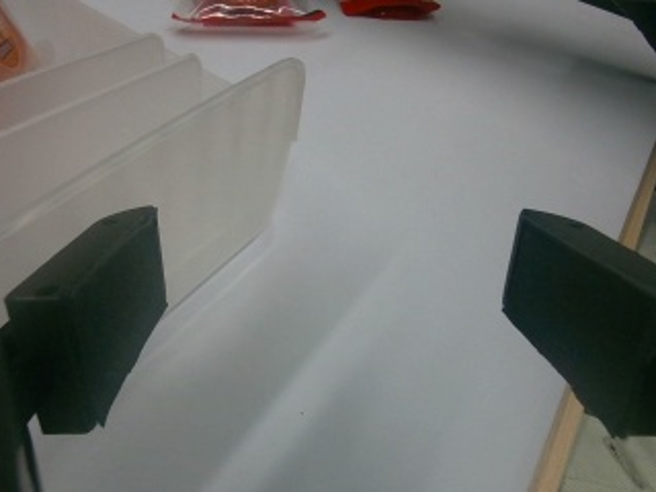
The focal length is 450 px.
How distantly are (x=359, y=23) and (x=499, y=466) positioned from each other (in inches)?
13.97

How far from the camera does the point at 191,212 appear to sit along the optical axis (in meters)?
0.14

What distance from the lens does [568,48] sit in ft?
1.41

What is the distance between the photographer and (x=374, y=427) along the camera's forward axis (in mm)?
162

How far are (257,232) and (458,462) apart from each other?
123 millimetres

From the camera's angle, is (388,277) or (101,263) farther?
(388,277)

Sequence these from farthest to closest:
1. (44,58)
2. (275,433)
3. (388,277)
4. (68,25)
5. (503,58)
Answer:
(503,58) → (44,58) → (68,25) → (388,277) → (275,433)

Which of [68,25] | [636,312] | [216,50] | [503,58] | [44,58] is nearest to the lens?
[636,312]

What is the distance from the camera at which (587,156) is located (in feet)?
1.01

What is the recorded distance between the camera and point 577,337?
84mm

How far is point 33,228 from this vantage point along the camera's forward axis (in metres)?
0.09

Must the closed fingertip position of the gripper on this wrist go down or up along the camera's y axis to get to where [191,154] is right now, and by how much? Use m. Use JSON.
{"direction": "up", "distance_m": 0.021}

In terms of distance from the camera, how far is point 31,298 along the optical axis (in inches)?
2.44

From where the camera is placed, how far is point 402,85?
1.084 feet

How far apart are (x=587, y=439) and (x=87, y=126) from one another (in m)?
0.22

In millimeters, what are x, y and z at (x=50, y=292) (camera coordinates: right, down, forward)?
(-42, 7, 64)

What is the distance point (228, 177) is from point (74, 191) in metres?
0.06

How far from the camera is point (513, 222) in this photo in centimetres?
25.0

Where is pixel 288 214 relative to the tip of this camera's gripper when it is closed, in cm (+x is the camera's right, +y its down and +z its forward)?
(-2.0, -1.1, 11.7)

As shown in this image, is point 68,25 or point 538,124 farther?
point 538,124

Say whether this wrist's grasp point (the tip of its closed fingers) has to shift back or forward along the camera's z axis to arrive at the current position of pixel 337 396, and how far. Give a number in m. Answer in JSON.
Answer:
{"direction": "forward", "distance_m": 0.060}

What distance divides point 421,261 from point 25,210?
171 mm

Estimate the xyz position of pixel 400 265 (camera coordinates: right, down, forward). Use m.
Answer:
(0.034, 0.009, 0.215)

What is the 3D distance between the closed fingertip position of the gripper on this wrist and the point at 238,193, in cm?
6.4

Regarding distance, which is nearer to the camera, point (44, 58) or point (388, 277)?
point (388, 277)

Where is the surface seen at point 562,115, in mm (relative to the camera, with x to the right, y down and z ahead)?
(176, -98, 341)

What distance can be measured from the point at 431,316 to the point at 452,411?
0.137 ft
